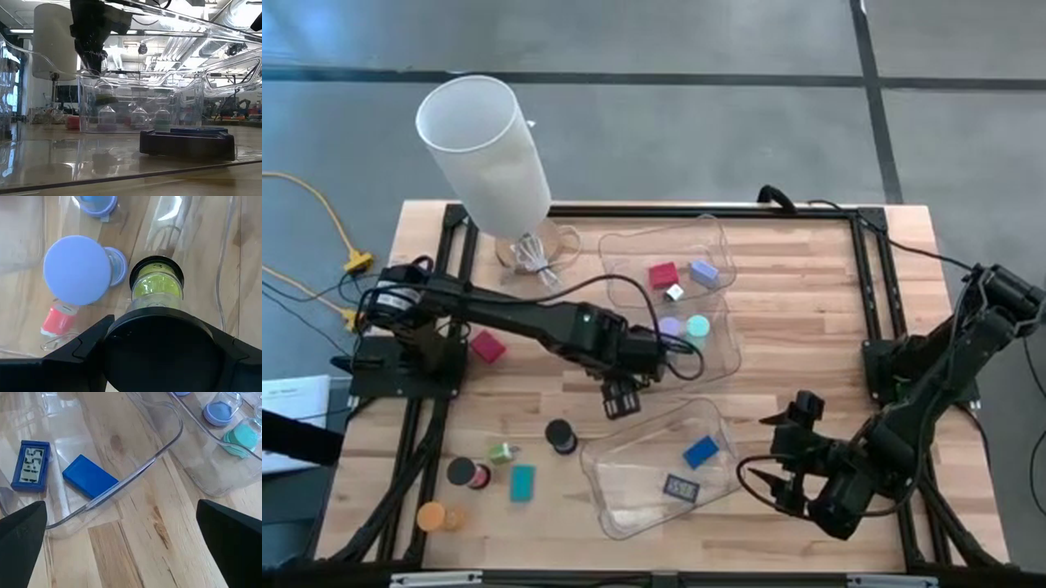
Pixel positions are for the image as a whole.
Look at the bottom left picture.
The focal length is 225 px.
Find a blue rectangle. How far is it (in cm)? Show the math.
Location: (90, 477)
Endpoints: (79, 490), (98, 466)
Size in the image = √((98 - 79)² + (490 - 466)²) = 31 px
Actual size ≈ 3.7 cm
Distance from the camera = focal length · actual size / size in the image = 225 · 3.7 / 31 = 26.9 cm
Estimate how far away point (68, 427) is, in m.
0.312
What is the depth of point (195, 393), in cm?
36.2
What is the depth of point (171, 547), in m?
0.249
